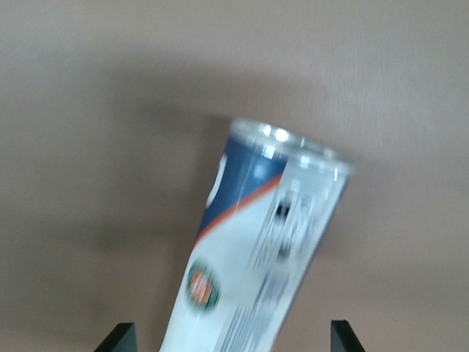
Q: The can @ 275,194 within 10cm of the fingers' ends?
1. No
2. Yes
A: 2. Yes
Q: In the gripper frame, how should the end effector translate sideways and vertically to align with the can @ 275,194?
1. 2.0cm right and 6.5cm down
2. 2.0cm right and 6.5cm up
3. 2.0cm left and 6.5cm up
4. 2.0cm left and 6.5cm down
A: 2. 2.0cm right and 6.5cm up
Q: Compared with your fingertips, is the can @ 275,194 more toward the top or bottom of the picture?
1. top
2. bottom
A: 1. top
